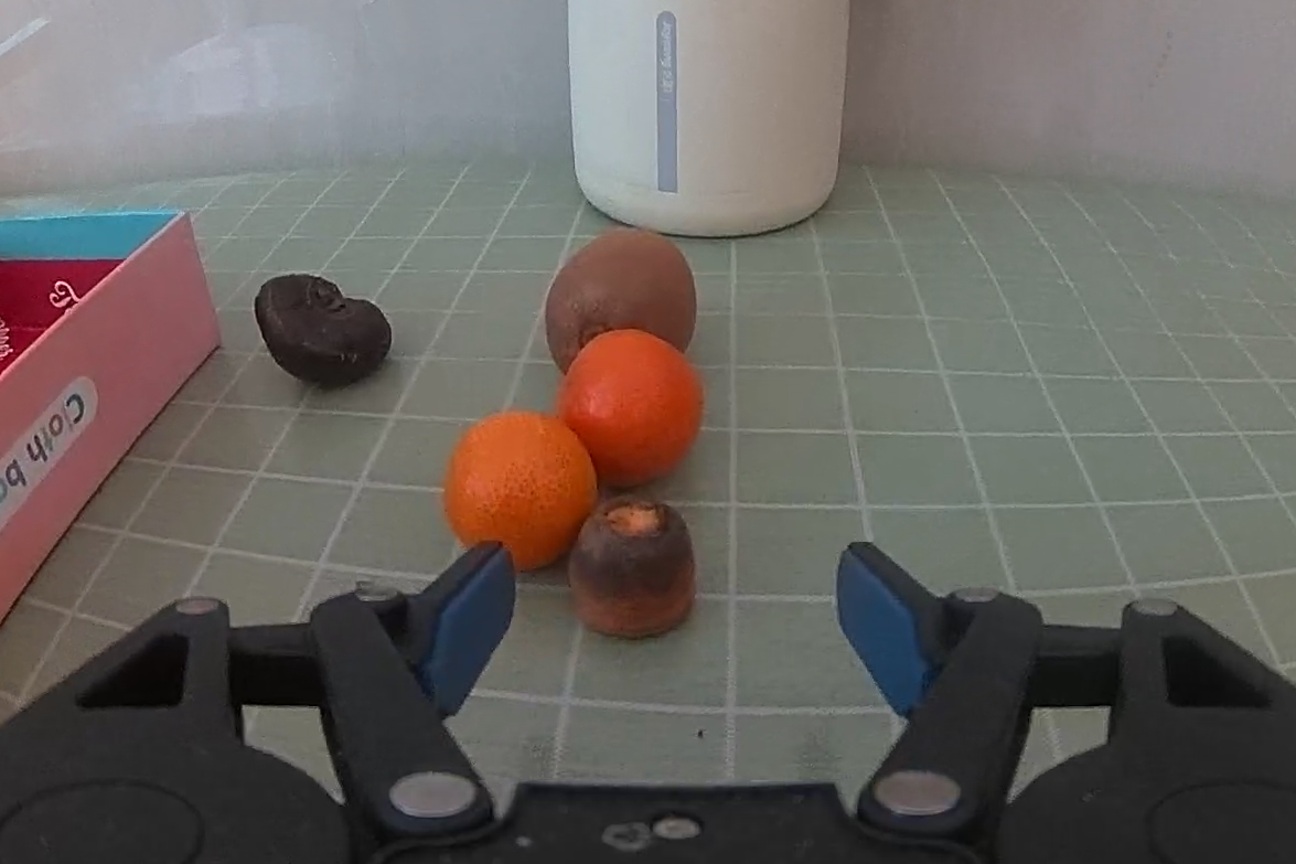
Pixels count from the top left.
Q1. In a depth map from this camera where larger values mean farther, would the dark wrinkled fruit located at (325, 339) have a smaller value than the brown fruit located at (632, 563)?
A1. no

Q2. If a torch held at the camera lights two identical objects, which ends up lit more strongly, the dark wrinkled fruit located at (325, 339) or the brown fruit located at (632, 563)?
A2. the brown fruit

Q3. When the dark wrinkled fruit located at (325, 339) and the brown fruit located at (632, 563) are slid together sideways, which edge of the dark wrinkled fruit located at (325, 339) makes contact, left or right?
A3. right

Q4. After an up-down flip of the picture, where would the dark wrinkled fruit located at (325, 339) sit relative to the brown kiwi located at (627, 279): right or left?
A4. left

